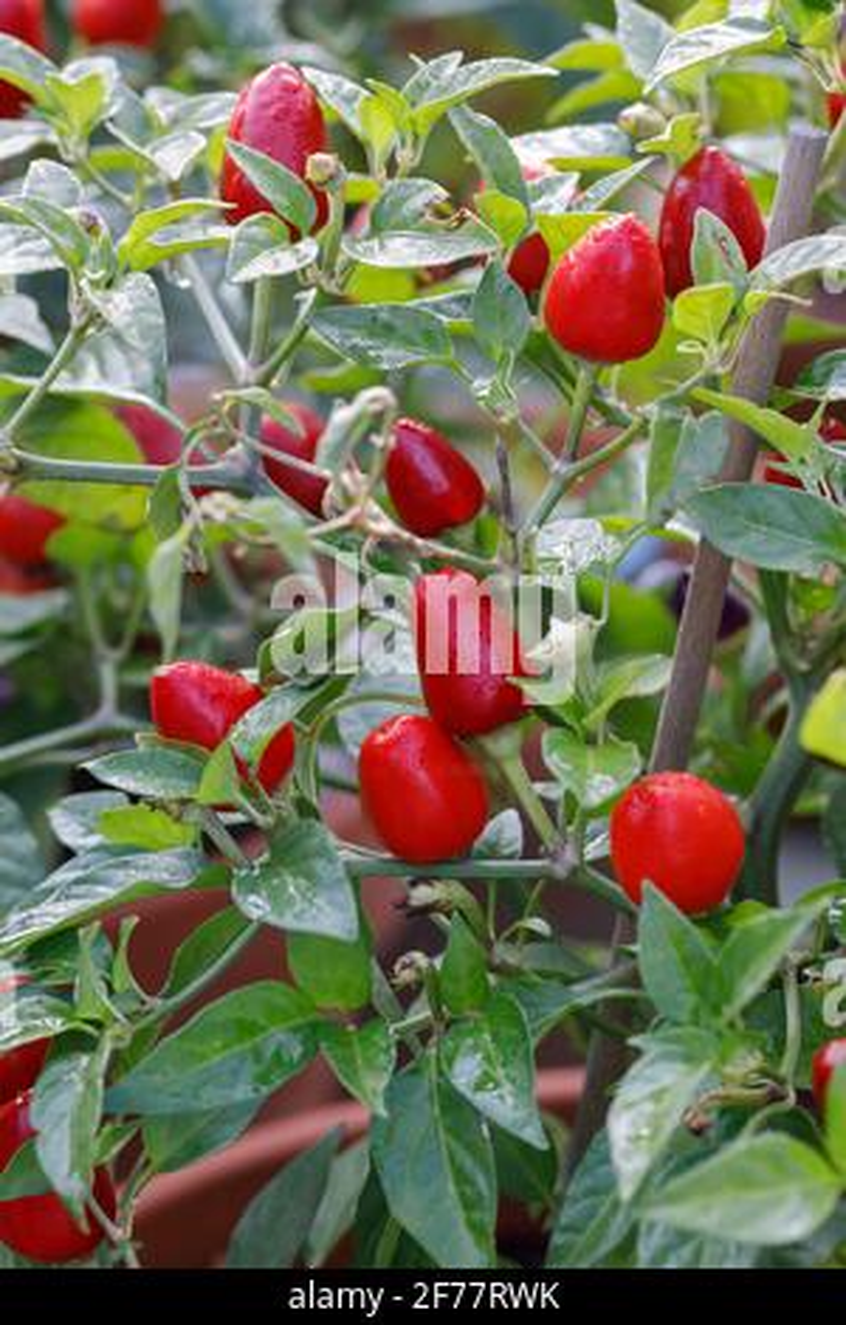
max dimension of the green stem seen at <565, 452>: 3.0 cm
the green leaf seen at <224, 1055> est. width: 1.6 cm
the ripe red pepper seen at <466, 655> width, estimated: 1.6 cm
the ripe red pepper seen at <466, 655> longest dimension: 2.7 cm
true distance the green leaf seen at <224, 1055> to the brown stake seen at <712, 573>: 12.5 cm
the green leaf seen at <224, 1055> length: 3.6 cm
